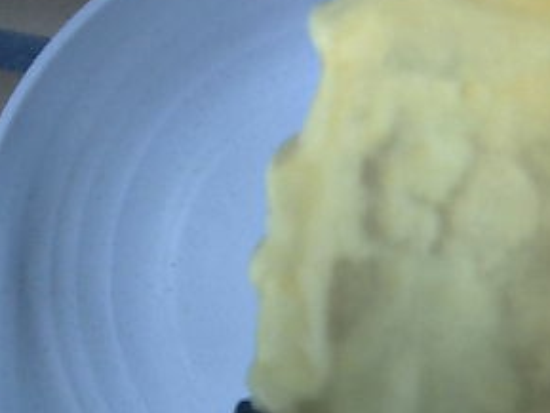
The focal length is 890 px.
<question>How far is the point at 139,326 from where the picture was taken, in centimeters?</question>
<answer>Close to 23.7 centimeters.</answer>
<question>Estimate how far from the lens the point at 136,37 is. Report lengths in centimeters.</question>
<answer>The camera is 19.9 centimeters from the point at 136,37.</answer>
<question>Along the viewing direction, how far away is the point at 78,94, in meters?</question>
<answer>0.205 meters.</answer>
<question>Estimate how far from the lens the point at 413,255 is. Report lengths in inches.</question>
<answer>The camera is 4.9 inches from the point at 413,255.</answer>
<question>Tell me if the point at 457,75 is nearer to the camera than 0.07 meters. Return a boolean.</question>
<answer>False</answer>
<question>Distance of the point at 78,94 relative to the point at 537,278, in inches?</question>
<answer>Close to 4.8 inches.</answer>
